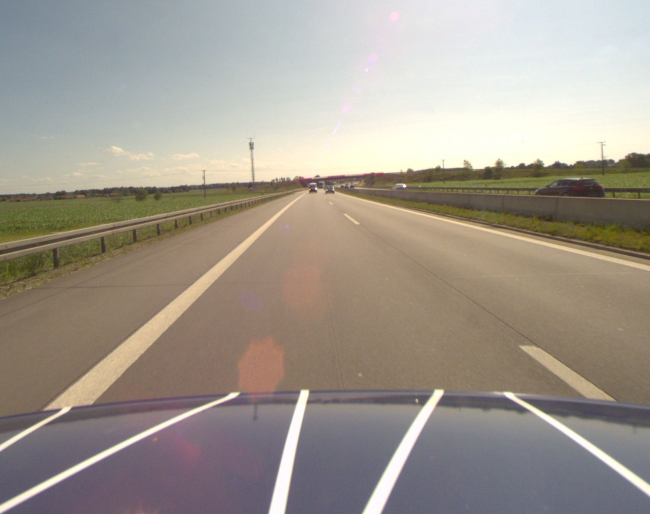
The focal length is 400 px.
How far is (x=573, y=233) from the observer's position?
11.3 meters

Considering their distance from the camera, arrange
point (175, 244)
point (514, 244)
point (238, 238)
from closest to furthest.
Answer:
point (514, 244) < point (175, 244) < point (238, 238)

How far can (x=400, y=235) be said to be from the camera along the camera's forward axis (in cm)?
1299

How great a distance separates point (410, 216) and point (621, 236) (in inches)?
419

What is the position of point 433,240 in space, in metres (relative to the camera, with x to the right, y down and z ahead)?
(3.06, -0.51, 11.64)

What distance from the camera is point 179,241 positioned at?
41.8ft

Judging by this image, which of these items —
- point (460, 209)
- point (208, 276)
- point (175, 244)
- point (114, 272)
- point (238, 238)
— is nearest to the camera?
point (208, 276)

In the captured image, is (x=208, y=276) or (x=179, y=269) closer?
(x=208, y=276)

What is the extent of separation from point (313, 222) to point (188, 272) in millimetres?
10226

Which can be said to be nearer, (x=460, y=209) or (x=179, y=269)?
(x=179, y=269)

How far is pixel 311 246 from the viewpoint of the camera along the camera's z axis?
1105cm

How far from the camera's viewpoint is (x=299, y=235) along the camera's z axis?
1342 cm

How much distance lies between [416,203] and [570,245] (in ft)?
56.2

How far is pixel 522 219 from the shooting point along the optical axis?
47.3ft

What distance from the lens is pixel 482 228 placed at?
1450 cm

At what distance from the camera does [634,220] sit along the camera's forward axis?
10074 mm

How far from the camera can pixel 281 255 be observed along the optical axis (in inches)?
386

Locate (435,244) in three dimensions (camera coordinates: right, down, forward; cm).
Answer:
(297, -39, 1104)

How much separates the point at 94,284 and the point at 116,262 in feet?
8.62

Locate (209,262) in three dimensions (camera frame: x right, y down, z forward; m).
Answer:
(-2.66, 0.10, 9.08)

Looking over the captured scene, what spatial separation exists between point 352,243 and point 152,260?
524 cm

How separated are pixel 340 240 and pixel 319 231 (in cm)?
270

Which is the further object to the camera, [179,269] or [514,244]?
[514,244]
